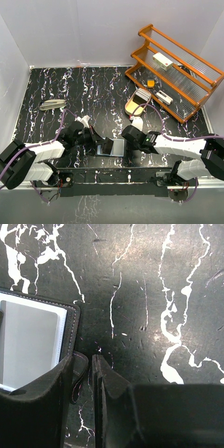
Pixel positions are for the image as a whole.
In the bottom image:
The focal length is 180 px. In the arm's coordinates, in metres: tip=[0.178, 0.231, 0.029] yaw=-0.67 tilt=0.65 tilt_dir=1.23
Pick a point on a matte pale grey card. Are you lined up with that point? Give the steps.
Matte pale grey card: at (29, 345)
Spot straight below the gripper: (87, 351)
Error right in the picture ≈ -0.051 m
Error up in the picture ≈ 0.004 m
Picture right, in the arm's axes = (cos(yaw), sin(yaw)) = (cos(-0.67), sin(-0.67)) = (0.784, -0.621)
Picture up, in the arm's axes = (-sin(yaw), cos(yaw)) = (0.621, 0.784)
Move = error right · picture right + error up · picture up = -0.051 · (0.784, -0.621) + 0.004 · (0.621, 0.784) = (-0.037, 0.035) m
New position = tip + move = (0.178, 0.231) + (-0.037, 0.035) = (0.141, 0.266) m
Length of the move = √((-0.037)² + 0.035²) = 0.051 m
Lined up (within 0.02 m)? 0.051 ≥ 0.02, so no
